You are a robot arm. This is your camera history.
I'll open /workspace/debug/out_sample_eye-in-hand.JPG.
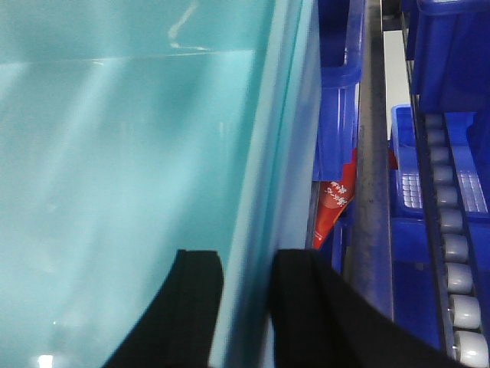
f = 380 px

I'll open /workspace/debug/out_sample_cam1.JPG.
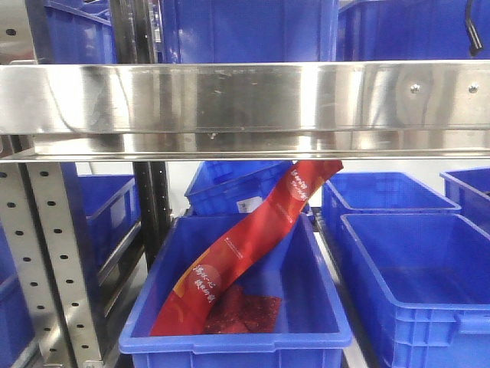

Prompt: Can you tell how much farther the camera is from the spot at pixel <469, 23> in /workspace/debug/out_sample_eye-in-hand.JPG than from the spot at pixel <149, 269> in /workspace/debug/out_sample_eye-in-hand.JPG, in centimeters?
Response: 19.3 cm

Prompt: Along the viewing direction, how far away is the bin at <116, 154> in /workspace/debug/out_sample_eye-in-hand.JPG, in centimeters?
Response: 24.1 cm

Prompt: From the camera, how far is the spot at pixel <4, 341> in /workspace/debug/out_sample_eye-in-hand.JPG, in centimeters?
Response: 21.4 cm

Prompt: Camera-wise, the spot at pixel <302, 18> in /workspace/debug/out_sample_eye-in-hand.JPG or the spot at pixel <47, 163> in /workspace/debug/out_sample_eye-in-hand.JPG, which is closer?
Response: The spot at pixel <302, 18> in /workspace/debug/out_sample_eye-in-hand.JPG

